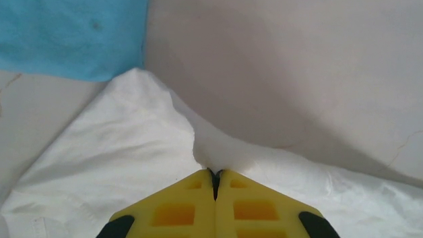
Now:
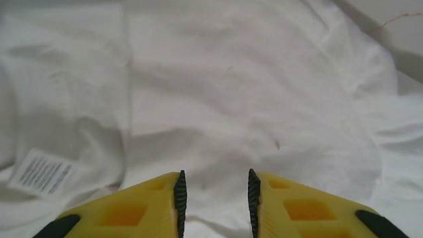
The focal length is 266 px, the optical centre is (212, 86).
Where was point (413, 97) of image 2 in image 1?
hidden
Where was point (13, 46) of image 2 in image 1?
[14, 207]
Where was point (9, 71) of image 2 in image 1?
[8, 222]
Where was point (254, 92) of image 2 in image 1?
hidden
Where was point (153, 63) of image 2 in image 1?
[97, 202]
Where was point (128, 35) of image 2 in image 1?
[82, 189]
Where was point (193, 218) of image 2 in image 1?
out of view
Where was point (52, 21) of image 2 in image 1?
[39, 188]
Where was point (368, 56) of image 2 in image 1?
hidden
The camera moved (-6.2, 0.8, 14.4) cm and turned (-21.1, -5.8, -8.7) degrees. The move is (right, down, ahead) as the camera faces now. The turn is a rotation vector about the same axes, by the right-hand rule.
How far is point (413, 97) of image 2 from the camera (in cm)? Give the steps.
Match in image 1: hidden, so can't triangulate
Estimated depth ~ 17.3 cm
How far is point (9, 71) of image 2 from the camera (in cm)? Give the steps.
Match in image 1: (8, 222)
Lens distortion: small
Corrected for the turn = (8, 222) rotated by (21.1, 5.8, 8.7) degrees = (54, 85)
Parallax in x = 54 - 9 = 45 px
Pixels from centre = 54 - 212 = -158 px
Depth = (focal length * move right - pixels from centre * move ahead) / parallax = (266 * (-6.2) - (-158) * 14.4) / 45 = (-1649.2 - (-2275.2)) / 45 = 626 / 45 = 13.9 cm
